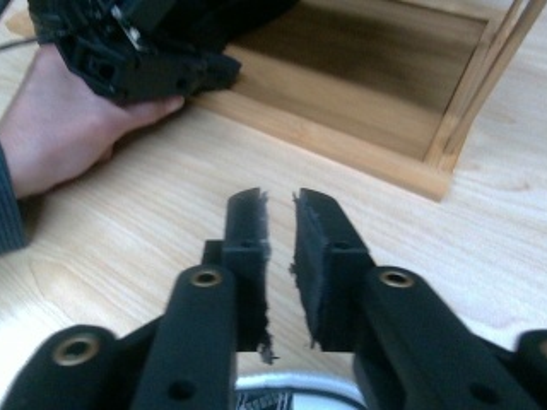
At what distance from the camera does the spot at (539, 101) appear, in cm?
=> 31.1 cm
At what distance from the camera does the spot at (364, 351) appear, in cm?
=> 7.6 cm
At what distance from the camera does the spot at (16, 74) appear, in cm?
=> 34.7 cm
